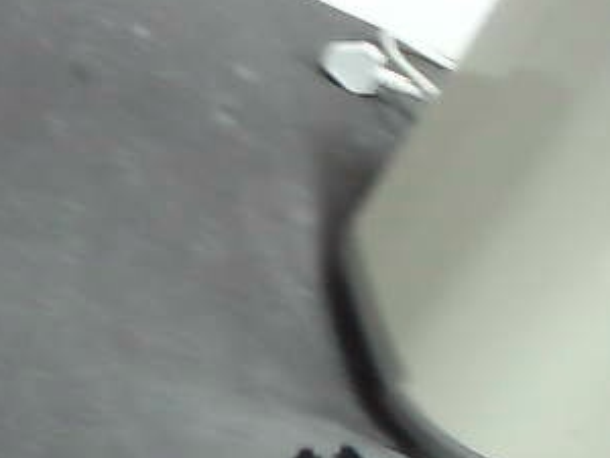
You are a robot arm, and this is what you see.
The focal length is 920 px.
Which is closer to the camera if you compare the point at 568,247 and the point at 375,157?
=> the point at 568,247
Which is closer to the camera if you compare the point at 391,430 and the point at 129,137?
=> the point at 391,430
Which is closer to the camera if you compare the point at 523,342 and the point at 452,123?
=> the point at 523,342
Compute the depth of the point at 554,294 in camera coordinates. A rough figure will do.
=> approx. 29cm
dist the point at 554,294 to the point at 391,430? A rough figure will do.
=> approx. 9cm
